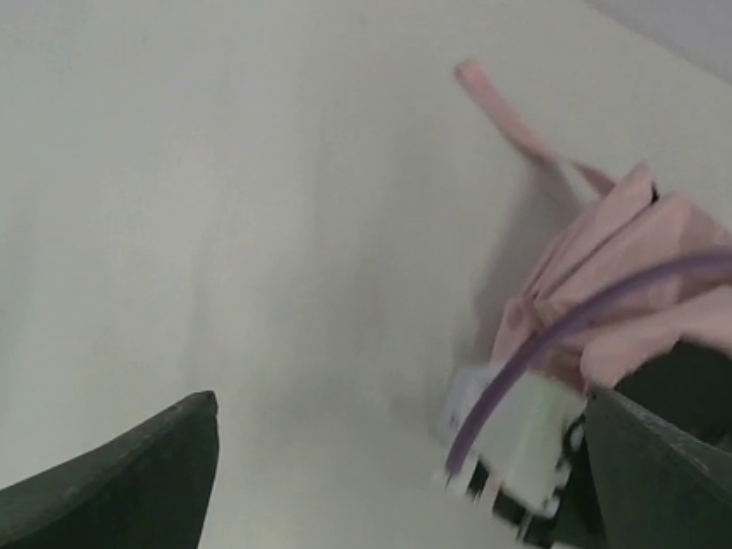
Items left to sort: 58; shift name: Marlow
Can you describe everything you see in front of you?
A pale, mostly empty surface fills the view, with a cluster of items on the right. There is a pink folded umbrella with a strap, a curved purple strip, a whitish object with black-and-white markings, and something black beside it. The dark tips of my gripper show at the lower left and lower right.
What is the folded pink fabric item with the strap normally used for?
Keeping off the rain
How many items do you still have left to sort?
I have 58 items left to sort.
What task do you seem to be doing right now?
Possibly reaching for items on a surface
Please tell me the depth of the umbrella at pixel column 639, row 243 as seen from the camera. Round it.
46 cm.
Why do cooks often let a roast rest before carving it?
Resting helps the meat hold on to its juices when it is cut.
